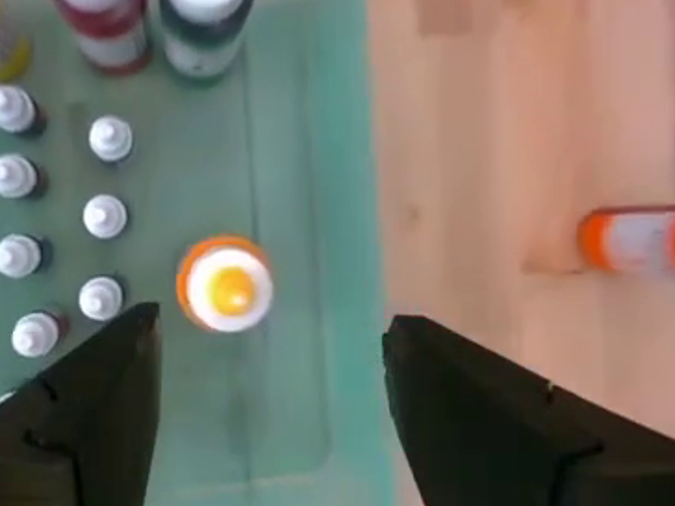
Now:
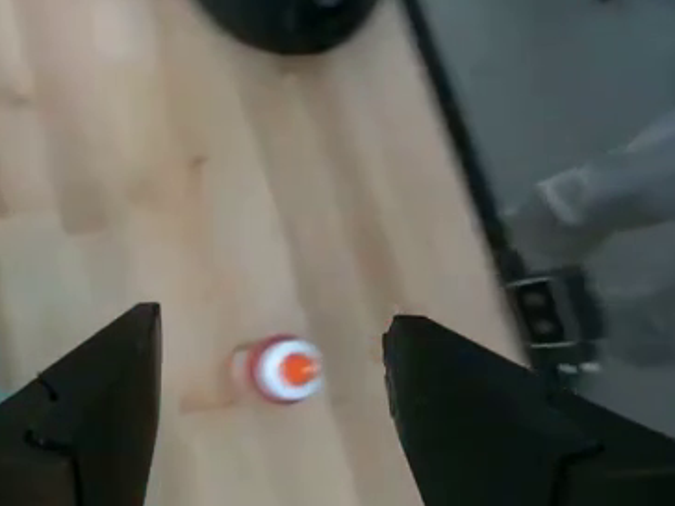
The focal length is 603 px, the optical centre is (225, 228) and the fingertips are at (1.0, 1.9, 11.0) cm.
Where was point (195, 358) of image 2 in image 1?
[545, 214]
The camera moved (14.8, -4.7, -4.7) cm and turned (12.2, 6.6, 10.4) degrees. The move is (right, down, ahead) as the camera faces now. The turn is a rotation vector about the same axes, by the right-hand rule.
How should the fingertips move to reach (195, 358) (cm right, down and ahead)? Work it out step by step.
Same point in image 1: (545, 214)
Lens distortion: small
Corrected for the turn = (545, 214) rotated by (-12.2, -6.6, -10.4) degrees = (467, 291)
Parallax in x = 467 - 195 = 272 px
Pixels from centre = 467 - 225 = 242 px
Depth = (focal length × move right - pixels from centre × move ahead) / parallax = (603 × 14.8 - 242 × (-4.7)) / 272 = (8924.4 - (-1137.4)) / 272 = 10061.8 / 272 = 37.0 cm
Right of the camera = (x - centre x) × depth / focal length = (195 - 225) × 37.0 / 603 = -1.8 cm
Down from the camera = (y - centre y) × depth / focal length = (358 - 228) × 37.0 / 603 = 8.0 cm
From the fingertips = (right, down, depth) - fingertips = (-1.8, 8.0, 37.0) - (1.0, 1.9, 11.0) = (-2.8, 6.1, 26.0) cm
Would the fingertips close on that exact spot? no
